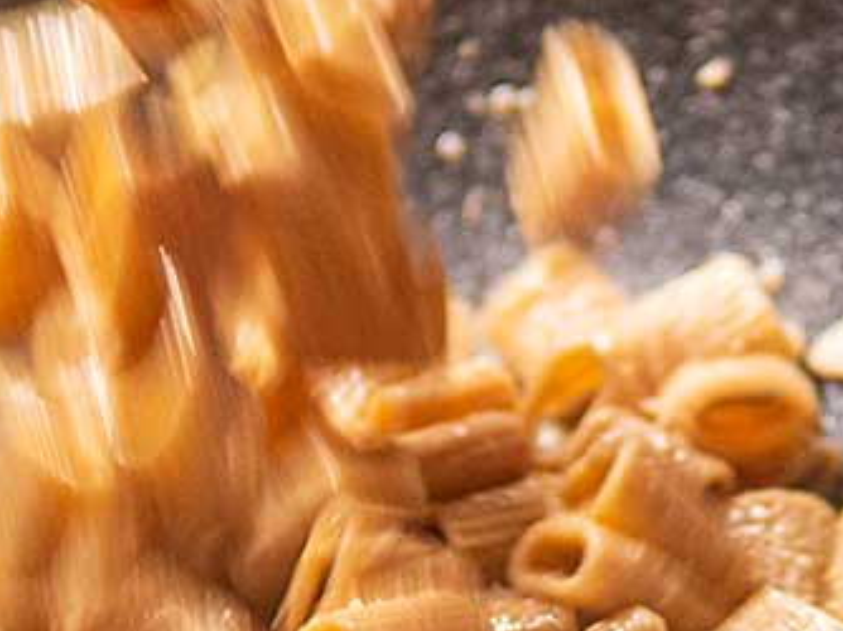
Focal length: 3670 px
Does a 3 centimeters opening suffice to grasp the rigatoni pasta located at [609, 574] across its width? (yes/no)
yes

